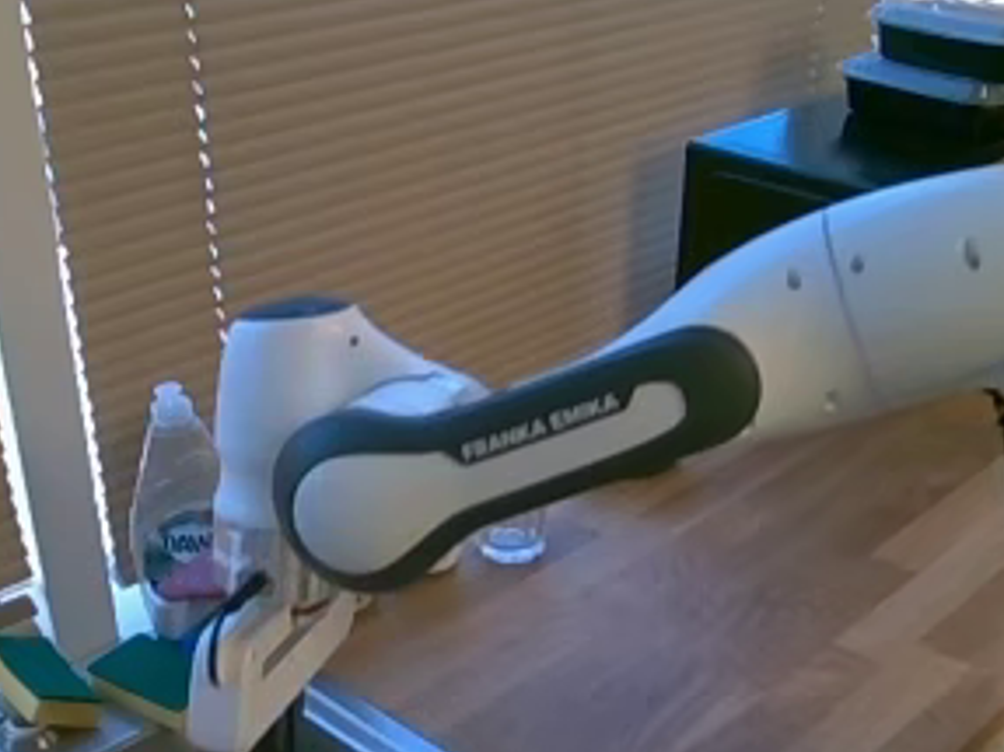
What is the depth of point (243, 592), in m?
0.842
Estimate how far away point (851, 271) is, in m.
0.697
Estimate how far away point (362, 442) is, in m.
0.730
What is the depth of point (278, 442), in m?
0.826
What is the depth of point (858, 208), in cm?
71.9
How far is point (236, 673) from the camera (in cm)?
82.4
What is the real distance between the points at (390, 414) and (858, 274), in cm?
24.9
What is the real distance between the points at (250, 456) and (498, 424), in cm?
18.5
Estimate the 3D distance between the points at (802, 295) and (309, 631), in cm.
38.9
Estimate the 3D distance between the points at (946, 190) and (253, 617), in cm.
45.0
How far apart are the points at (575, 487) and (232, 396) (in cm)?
22.8
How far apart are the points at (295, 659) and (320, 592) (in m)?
0.059
